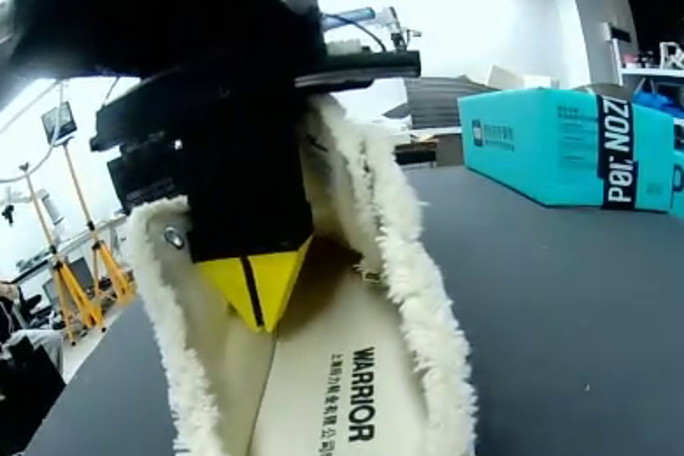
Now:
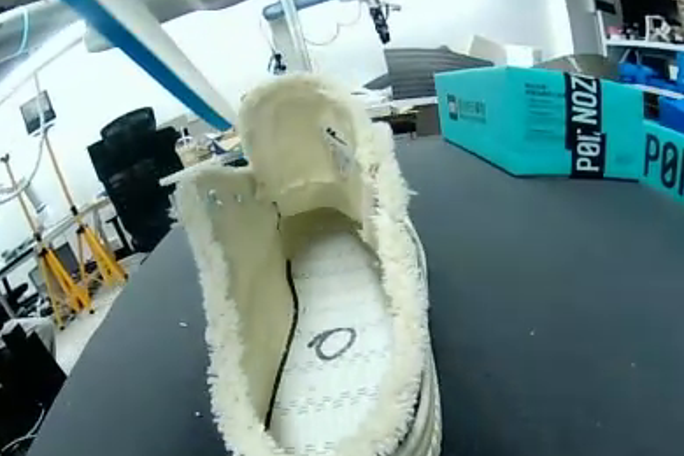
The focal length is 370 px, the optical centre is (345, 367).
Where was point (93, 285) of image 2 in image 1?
[107, 302]
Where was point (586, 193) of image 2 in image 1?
[618, 225]
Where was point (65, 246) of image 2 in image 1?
[81, 261]
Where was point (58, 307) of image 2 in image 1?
[70, 322]
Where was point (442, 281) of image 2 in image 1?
[471, 317]
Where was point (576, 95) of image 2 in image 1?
[608, 120]
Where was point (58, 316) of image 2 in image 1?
[70, 331]
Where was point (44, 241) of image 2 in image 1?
[60, 254]
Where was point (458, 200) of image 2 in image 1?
[487, 231]
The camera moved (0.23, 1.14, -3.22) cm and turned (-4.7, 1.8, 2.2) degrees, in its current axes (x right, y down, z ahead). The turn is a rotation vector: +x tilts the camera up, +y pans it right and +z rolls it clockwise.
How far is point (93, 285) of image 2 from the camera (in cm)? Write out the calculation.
Same point in image 1: (107, 302)
Lens distortion: too large to triangulate
Depth by eye ~ 277.9 cm
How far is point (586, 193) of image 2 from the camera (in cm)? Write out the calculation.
Same point in image 1: (618, 225)
Lens distortion: too large to triangulate
Depth by eye ~ 32.5 cm
